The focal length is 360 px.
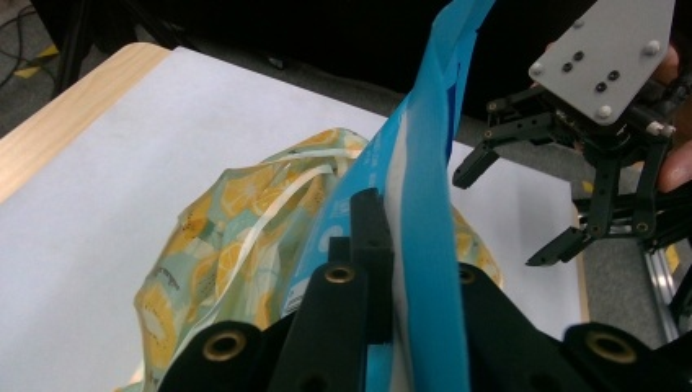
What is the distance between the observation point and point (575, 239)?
229 millimetres

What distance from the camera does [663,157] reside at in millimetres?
203

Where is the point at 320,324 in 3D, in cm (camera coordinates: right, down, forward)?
(-0.4, 2.1, 5.9)

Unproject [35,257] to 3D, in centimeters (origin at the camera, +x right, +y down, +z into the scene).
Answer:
(-23.9, 4.7, 27.0)

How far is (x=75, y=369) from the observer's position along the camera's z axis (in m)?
0.235

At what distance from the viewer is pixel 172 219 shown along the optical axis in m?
0.307

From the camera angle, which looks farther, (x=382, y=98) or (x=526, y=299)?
(x=382, y=98)

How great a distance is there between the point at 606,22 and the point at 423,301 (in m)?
0.197

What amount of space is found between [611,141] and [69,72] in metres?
1.422

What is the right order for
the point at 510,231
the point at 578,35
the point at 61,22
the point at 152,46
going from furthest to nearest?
the point at 61,22, the point at 152,46, the point at 510,231, the point at 578,35

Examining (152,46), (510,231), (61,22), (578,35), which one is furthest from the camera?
(61,22)

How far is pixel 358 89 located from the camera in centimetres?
150.8

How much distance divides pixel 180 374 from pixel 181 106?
0.384m

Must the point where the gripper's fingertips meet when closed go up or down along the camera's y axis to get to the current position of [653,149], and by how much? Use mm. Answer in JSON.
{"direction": "up", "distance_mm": 34}

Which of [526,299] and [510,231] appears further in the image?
[510,231]

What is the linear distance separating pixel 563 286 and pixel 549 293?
0.065 ft

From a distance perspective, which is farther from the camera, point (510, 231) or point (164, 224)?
point (510, 231)

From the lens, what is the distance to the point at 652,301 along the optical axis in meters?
1.186

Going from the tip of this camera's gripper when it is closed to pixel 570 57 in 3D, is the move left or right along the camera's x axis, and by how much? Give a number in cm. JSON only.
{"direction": "right", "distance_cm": 11.2}

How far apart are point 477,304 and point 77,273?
310 millimetres

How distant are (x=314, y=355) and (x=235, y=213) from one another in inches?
7.43

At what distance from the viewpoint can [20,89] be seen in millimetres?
1186

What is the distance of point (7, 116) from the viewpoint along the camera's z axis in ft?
3.680

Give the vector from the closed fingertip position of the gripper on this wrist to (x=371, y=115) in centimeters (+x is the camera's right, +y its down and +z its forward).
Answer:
(2.0, -10.5, 31.2)

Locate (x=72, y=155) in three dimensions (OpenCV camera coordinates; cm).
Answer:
(-25.2, -3.7, 32.4)

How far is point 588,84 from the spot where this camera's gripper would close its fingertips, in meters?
0.152

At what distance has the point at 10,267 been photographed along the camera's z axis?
263mm
